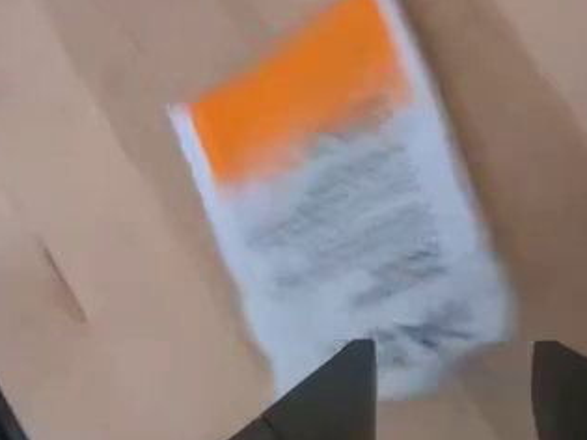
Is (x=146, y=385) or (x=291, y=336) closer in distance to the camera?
(x=291, y=336)

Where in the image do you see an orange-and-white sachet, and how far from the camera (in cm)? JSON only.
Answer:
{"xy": [340, 189], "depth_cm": 13.5}

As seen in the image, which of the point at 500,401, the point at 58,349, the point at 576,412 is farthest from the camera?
the point at 58,349

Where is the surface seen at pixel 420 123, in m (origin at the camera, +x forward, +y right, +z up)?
(0.122, 0.026, 0.019)

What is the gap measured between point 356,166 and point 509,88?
3.6 centimetres

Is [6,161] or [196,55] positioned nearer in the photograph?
[196,55]

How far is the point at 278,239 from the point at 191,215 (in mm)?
28

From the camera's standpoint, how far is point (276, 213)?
14.6 centimetres

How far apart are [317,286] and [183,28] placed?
71 mm

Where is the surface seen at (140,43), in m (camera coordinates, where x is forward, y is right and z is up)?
(0.166, -0.037, 0.044)

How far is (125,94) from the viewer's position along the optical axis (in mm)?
171

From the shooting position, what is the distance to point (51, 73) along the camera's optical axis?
186 mm

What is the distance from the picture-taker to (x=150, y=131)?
0.549 ft

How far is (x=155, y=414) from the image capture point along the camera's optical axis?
180 mm

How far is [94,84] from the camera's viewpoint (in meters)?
0.177

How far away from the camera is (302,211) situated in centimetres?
14.2

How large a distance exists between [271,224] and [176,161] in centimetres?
3.3

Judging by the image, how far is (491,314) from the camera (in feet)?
0.390
